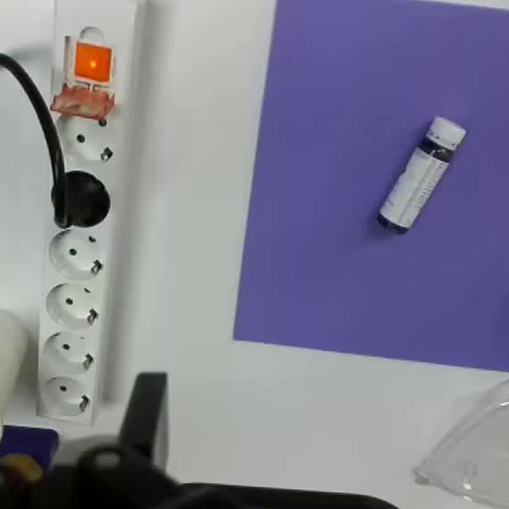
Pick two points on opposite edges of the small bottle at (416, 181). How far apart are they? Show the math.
Physical size ≈ 7.7 cm
Edge pixels: (390, 227), (452, 121)
Size in the image = √((452 − 390)² + (227 − 121)²) = 123 px
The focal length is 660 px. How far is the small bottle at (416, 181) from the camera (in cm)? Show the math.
Depth = focal length × physical size ÷ size in the image = 660 × 7.7 ÷ 123 = 41.3 cm
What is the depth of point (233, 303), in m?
0.522
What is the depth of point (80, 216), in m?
0.448
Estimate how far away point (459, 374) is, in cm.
54.7
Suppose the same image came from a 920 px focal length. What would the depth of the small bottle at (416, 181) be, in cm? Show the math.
Depth = focal length × physical size ÷ size in the image = 920 × 7.7 ÷ 123 = 57.6 cm
